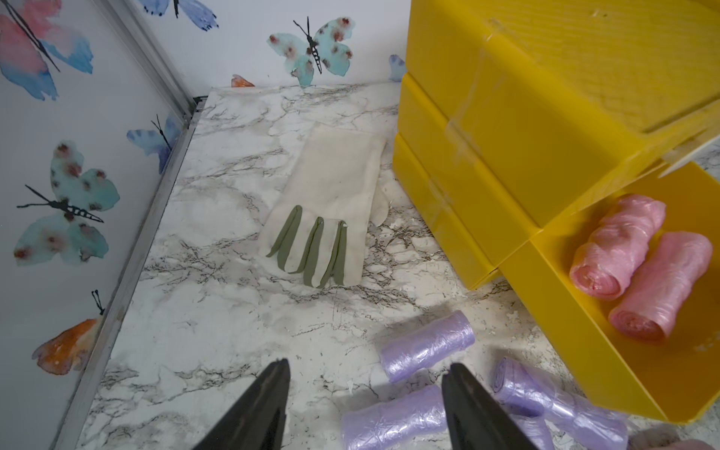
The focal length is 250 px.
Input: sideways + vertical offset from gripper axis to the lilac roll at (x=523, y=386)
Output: 15.5 cm right, 14.9 cm down
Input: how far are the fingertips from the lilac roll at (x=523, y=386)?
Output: 23.3 cm
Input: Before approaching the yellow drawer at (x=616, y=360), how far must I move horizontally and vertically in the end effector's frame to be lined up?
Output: 17.0 cm right, 6.2 cm down
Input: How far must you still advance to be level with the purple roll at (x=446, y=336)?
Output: 12.7 cm
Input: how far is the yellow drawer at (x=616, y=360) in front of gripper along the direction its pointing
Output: 5.1 cm
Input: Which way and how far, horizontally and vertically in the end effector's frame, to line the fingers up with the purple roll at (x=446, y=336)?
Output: 8.7 cm right, 12.6 cm down
